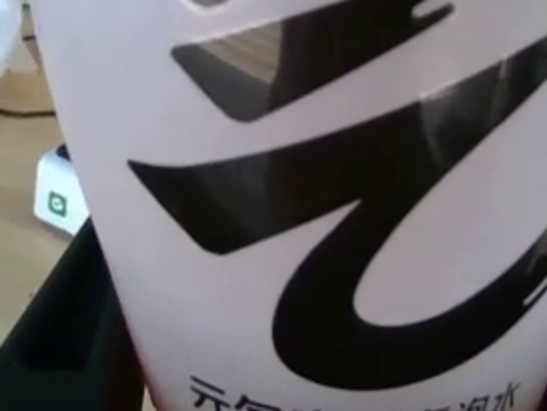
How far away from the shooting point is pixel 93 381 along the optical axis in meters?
0.079

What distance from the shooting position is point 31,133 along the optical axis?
630mm

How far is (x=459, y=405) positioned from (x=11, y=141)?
0.604 meters

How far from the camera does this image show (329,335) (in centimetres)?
7.0

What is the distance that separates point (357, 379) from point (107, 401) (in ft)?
0.101

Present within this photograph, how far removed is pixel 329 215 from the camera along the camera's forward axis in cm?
6.2

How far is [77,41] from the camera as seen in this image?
6.3 centimetres

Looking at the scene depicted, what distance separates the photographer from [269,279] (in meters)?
0.067

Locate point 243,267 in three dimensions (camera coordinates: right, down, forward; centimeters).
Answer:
(-0.3, 0.6, 6.7)

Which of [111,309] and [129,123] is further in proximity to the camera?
[111,309]

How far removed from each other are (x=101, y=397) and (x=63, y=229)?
452 millimetres

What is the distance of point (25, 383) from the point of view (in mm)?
79

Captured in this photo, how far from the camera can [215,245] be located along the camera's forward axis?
0.067 metres

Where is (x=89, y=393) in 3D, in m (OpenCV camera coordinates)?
(-0.022, 0.022, 0.078)

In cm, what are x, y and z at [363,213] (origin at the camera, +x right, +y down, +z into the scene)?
(0.9, 0.1, 6.2)

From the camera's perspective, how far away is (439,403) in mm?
76

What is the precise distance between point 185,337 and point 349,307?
0.068 feet

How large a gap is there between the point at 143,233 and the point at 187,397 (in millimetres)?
25
